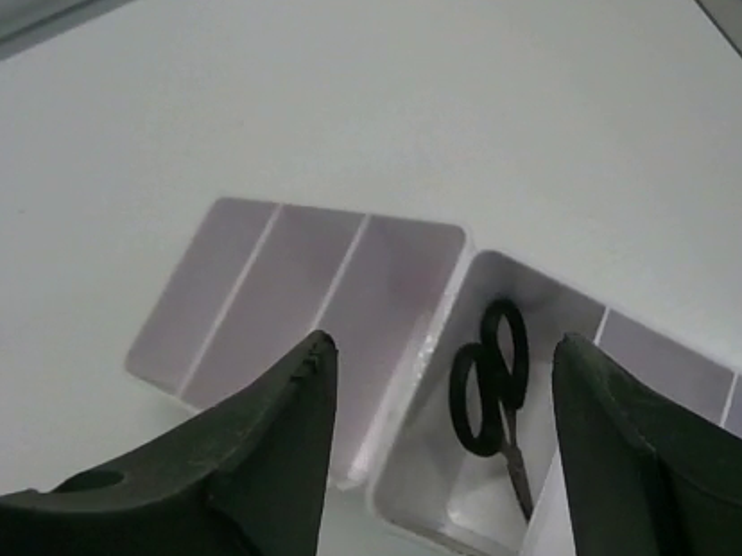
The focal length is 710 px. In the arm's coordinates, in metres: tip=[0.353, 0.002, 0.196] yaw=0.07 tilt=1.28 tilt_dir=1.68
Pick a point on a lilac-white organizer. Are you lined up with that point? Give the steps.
Lilac-white organizer: at (398, 289)
Going straight down, the gripper lands at: (506, 450)
Gap right in the image: about -0.041 m
Gap up in the image: about 0.065 m
Image right, in the arm's axes = (cos(yaw), sin(yaw)) = (cos(0.07), sin(0.07)) = (0.998, 0.070)
Image up, in the arm's axes = (-sin(yaw), cos(yaw)) = (-0.070, 0.998)
Move = gap right * image right + gap up * image up = -0.041 * (0.998, 0.070) + 0.065 * (-0.070, 0.998) = (-0.045, 0.062) m
New position = tip + move = (0.353, 0.002) + (-0.045, 0.062) = (0.308, 0.064) m
Length of the move = sqrt((-0.045)^2 + 0.062^2) = 0.077 m
Lined up (within 0.02 m)? 0.077 >= 0.02, so no
